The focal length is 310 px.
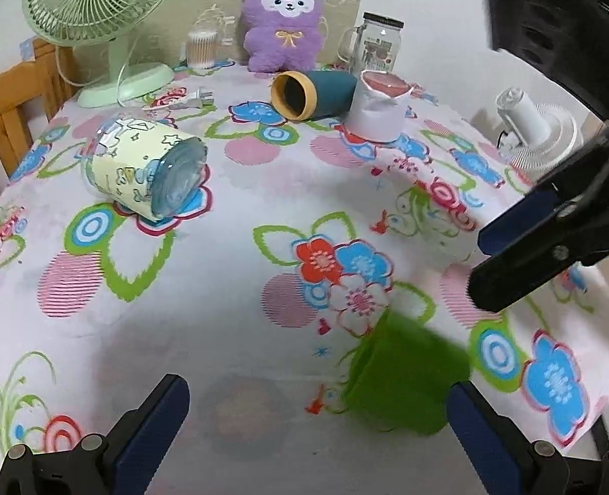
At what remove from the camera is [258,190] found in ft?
0.814

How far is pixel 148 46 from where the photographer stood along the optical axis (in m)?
0.448

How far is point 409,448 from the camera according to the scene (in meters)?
0.129

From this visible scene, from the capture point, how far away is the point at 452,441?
0.432 feet

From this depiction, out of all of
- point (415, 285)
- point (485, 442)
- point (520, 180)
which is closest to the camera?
point (485, 442)

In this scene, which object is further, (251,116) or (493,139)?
(493,139)

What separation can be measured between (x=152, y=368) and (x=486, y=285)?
0.163 m

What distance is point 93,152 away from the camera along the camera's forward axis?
0.175 m

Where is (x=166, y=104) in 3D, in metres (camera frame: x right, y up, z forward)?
(-0.179, 0.193, 0.348)

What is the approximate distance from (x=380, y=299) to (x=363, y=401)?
0.070 metres

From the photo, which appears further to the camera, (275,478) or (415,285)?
(415,285)

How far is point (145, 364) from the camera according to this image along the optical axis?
0.466 ft

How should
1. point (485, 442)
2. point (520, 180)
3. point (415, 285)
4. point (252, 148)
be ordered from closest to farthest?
point (485, 442)
point (415, 285)
point (252, 148)
point (520, 180)

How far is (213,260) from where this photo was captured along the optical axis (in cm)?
19.5

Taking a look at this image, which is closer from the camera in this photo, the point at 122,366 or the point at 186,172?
the point at 122,366

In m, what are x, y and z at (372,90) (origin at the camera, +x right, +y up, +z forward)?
(0.070, 0.169, 0.294)

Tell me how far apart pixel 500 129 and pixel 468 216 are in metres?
0.819

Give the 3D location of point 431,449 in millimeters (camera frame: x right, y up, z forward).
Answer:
(68, -106, 128)

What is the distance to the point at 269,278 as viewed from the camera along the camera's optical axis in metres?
0.191

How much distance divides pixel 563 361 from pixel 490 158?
32.5 centimetres

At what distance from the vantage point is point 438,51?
0.603 m

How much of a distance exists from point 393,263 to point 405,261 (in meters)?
0.011

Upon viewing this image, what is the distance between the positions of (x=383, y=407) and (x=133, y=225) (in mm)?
207
